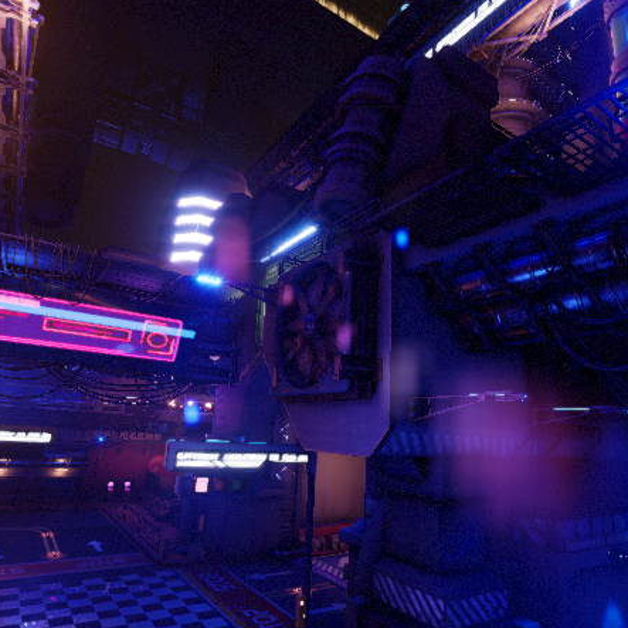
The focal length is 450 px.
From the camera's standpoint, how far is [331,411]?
13234 mm

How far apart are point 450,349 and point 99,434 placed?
43.6 metres

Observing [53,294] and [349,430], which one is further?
[53,294]

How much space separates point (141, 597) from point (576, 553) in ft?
61.2

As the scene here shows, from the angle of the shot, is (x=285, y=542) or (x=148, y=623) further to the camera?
(x=285, y=542)

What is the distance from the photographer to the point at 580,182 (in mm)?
8379

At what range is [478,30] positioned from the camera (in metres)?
37.6

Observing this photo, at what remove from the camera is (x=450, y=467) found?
13.1 metres

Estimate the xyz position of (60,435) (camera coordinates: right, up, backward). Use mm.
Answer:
(-24827, -11924, -44275)

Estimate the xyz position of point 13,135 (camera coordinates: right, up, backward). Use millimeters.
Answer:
(-17849, 10608, -26835)

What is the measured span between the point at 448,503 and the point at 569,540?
513cm

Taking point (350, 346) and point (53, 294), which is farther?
point (53, 294)

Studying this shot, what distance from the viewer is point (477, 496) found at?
13799 millimetres

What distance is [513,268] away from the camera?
10.8 meters

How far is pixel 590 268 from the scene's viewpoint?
31.0 feet

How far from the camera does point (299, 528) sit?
103 ft

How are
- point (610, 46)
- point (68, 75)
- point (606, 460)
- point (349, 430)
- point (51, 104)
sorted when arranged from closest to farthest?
point (349, 430)
point (606, 460)
point (610, 46)
point (51, 104)
point (68, 75)

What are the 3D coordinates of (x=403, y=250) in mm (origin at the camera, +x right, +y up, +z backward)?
(2466, 1763, -12540)

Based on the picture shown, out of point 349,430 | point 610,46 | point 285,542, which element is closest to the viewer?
point 349,430

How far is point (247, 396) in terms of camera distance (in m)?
30.0

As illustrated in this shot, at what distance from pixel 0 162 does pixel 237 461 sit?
27.7 metres

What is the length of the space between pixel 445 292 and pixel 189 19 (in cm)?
8087

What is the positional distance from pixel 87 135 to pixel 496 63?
5613 cm
